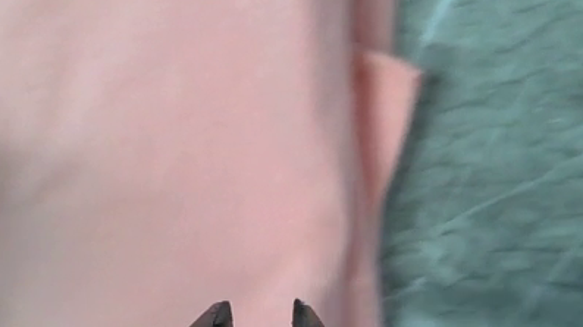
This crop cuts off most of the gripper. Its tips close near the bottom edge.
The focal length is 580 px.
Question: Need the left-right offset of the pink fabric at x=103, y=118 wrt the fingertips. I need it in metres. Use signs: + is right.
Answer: -0.057

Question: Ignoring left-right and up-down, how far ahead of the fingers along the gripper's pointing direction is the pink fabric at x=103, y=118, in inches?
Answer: 3.2

